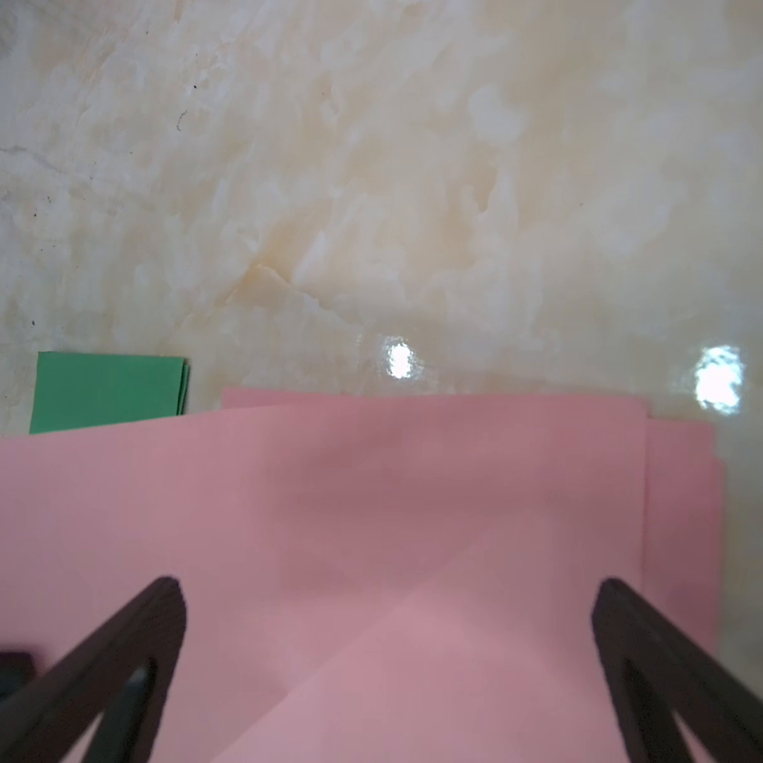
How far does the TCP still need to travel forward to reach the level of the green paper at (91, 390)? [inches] Approx. 7.0 inches.
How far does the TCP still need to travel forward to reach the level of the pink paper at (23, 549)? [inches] Approx. 0.7 inches.
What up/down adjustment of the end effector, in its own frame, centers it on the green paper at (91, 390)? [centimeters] Move the gripper 4.9 centimeters down.
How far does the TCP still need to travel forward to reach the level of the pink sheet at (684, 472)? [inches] Approx. 0.8 inches.
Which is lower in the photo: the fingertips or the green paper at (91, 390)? The fingertips are lower in the photo.
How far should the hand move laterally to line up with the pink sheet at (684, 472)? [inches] Around 2.8 inches right.
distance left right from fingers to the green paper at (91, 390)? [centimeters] 19.5 centimeters left, more or less.
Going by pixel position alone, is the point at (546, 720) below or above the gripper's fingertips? In the 2D image, the point at (546, 720) is below the gripper's fingertips.
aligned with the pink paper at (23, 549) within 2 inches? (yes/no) No.
